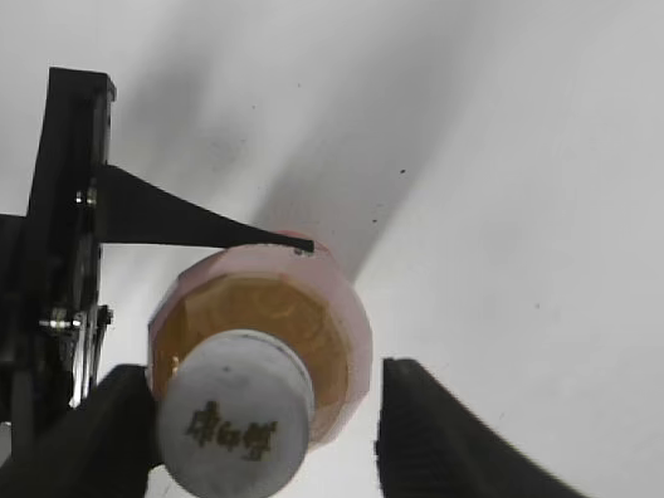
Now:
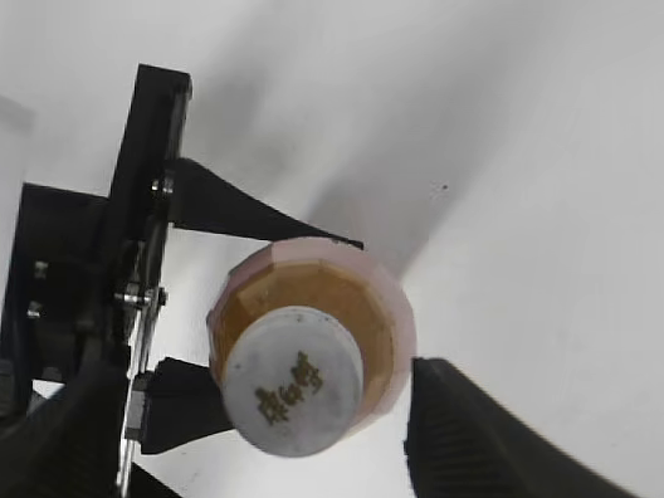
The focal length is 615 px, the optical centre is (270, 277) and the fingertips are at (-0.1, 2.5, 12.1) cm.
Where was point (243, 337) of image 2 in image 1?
[181, 368]
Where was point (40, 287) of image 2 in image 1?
out of view
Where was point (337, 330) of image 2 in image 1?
[281, 361]
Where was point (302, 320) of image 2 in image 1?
[245, 350]
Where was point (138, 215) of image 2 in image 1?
[63, 230]
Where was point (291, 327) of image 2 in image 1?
[229, 361]
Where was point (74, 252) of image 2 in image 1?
out of view
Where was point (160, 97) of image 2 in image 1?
[76, 101]
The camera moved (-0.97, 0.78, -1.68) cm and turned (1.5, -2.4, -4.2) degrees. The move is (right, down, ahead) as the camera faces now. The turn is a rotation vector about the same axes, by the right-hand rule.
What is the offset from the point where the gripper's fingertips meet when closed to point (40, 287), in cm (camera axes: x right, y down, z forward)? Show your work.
In image 1: out of view, so can't triangulate
Depth by eye ≈ 18.8 cm
Right of the camera = (x − centre x) × depth ÷ focal length = (40 − 270) × 18.8 ÷ 615 = -7.0 cm
Down from the camera = (y − centre y) × depth ÷ focal length = (287 − 277) × 18.8 ÷ 615 = 0.3 cm
Offset = (right, down, depth) − fingertips = (-7.0, 0.3, 18.8) − (-0.1, 2.5, 12.1) = (-6.9, -2.2, 6.7) cm
Would the fingertips close on that exact spot? no
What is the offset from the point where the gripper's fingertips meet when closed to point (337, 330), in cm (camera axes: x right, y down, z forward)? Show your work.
In image 1: (281, 361)
Lens distortion: small
Corrected for the turn = (281, 361) rotated by (-1.5, 2.4, 4.2) degrees = (300, 379)
Shift in y = 379 − 330 = 49 px
Pixels from centre = 379 − 277 = 102 px
Depth = (focal length × move down − pixels from centre × move ahead) ÷ shift = (615 × 0.78 − 102 × (-1.68)) ÷ 49 = (479.7 − (-171.36)) ÷ 49 = 651.06 ÷ 49 = 13.3 cm
Right of the camera = (x − centre x) × depth ÷ focal length = (337 − 270) × 13.3 ÷ 615 = 1.4 cm
Down from the camera = (y − centre y) × depth ÷ focal length = (330 − 277) × 13.3 ÷ 615 = 1.1 cm
Offset = (right, down, depth) − fingertips = (1.4, 1.1, 13.3) − (-0.1, 2.5, 12.1) = (1.5, -1.4, 1.2) cm
Would the fingertips close on that exact spot? no
